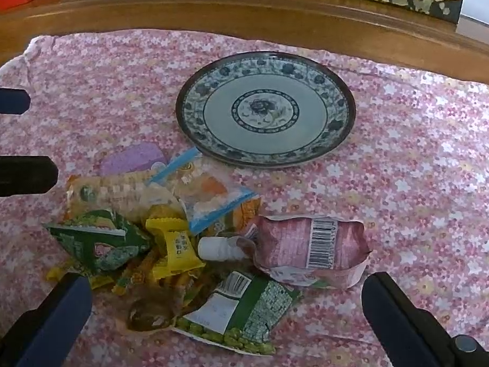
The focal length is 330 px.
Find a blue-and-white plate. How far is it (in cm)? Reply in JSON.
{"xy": [270, 109], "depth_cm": 32.3}
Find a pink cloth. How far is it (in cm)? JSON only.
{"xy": [454, 174], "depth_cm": 25.2}
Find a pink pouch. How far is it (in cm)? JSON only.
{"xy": [303, 251], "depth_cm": 15.5}
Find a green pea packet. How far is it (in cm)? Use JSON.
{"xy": [238, 319], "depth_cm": 16.2}
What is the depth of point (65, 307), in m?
0.081
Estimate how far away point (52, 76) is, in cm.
41.8
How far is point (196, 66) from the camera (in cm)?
37.9
